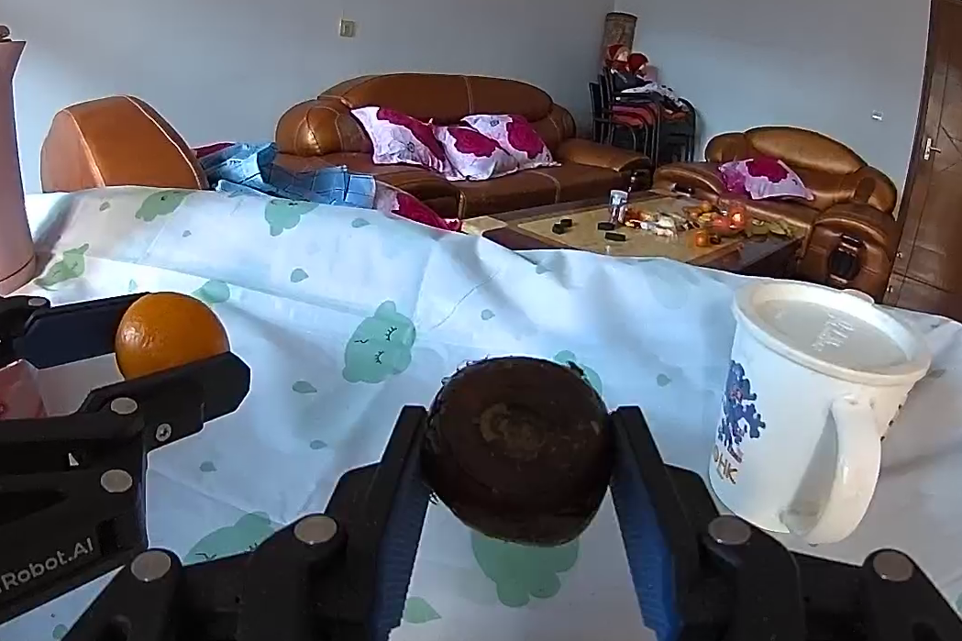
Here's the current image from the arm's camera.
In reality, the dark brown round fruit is 37 millimetres wide.
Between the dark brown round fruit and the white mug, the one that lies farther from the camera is the white mug.
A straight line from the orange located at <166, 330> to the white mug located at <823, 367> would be 224 millimetres long.
